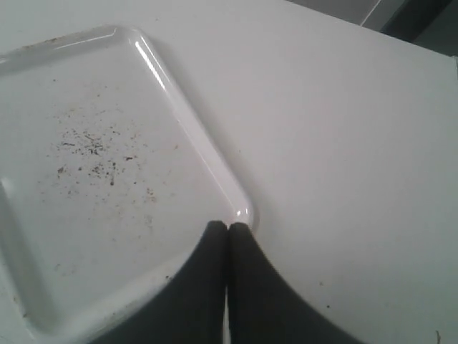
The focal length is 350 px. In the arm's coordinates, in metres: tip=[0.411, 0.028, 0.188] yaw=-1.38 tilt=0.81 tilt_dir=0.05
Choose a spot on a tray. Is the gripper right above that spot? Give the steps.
Tray: pixel (178, 122)
Going straight down, the gripper lands at: (187, 293)
Error right in the picture: about -0.019 m
Error up in the picture: about 0.156 m
Picture right, in the arm's axes = (cos(yaw), sin(yaw)) = (cos(-1.38), sin(-1.38)) = (0.190, -0.982)
Picture up, in the arm's axes = (-sin(yaw), cos(yaw)) = (0.982, 0.190)
Move = error right * picture right + error up * picture up = -0.019 * (0.190, -0.982) + 0.156 * (0.982, 0.190) = (0.150, 0.048) m
Target = tip + move = (0.411, 0.028) + (0.150, 0.048) = (0.561, 0.076) m
Distance to move = sqrt(0.150^2 + 0.048^2) = 0.157 m
Lined up (within 0.02 m)? 0.157 >= 0.02, so no
